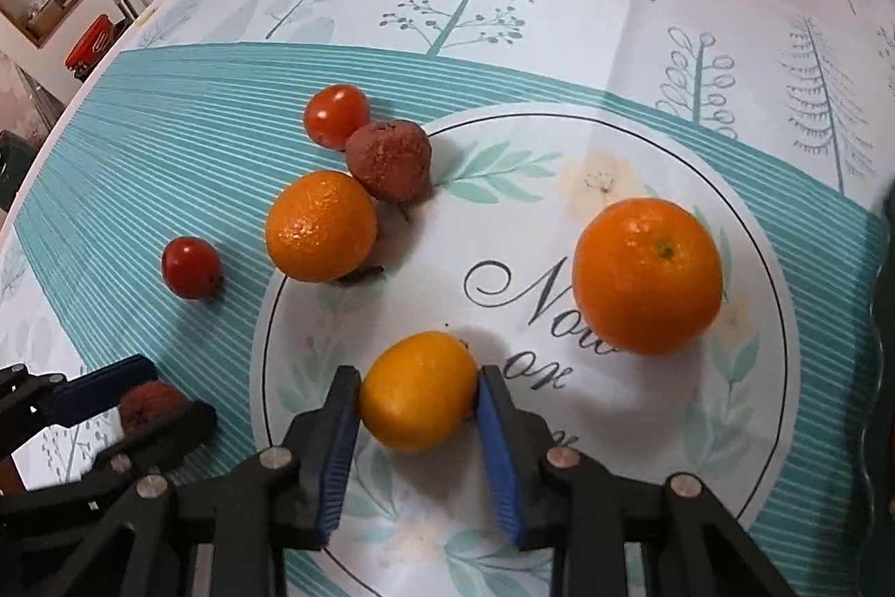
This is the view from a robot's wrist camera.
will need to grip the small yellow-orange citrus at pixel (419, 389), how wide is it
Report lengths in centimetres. The width of the small yellow-orange citrus at pixel (419, 389) is 3.5 cm.
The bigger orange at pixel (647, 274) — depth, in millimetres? The distance between the lens and the bigger orange at pixel (647, 274) is 93 mm.
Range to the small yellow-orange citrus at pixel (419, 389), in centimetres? The small yellow-orange citrus at pixel (419, 389) lies at roughly 10.4 cm from the camera.
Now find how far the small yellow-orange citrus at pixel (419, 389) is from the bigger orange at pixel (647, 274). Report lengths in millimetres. As the crow flies, the bigger orange at pixel (647, 274) to the small yellow-orange citrus at pixel (419, 389) is 65 mm.
